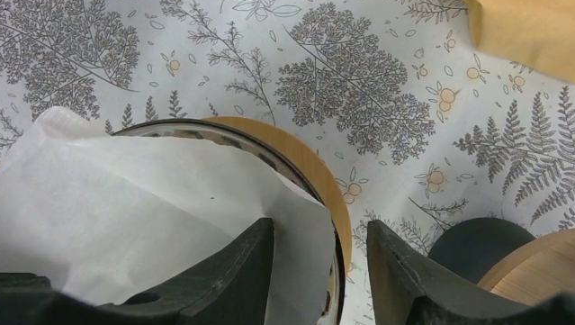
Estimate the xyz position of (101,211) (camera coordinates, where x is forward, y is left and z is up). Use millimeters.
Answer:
(130, 60, -16)

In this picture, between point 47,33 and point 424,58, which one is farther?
point 47,33

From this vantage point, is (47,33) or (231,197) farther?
(47,33)

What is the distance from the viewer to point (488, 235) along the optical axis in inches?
9.44

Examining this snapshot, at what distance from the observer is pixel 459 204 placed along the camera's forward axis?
0.276 m

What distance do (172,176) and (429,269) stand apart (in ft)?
0.279

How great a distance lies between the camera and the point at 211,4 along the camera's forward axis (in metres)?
0.297

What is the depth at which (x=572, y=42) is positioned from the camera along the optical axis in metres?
0.226

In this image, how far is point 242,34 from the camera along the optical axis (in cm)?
29.4

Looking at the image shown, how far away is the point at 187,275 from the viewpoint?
92 mm

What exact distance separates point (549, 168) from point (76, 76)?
36.0 cm

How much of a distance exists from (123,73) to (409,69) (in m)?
0.213

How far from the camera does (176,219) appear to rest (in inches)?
5.33

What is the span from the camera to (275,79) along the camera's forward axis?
292 mm

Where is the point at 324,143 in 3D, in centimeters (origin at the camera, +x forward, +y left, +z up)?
(28.8, -2.8, 1.4)

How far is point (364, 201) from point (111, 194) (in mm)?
194

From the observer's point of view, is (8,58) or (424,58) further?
(8,58)

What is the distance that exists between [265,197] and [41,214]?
70 mm

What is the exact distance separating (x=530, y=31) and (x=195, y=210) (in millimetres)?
217

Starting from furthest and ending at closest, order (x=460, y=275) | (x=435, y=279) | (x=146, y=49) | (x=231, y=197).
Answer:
1. (x=146, y=49)
2. (x=460, y=275)
3. (x=231, y=197)
4. (x=435, y=279)

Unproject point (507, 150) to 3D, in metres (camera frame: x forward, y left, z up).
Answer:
(0.271, -0.160, 0.009)

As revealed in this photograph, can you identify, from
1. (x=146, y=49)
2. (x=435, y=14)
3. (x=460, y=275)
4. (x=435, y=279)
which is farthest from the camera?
(x=146, y=49)

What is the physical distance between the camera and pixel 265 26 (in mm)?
292
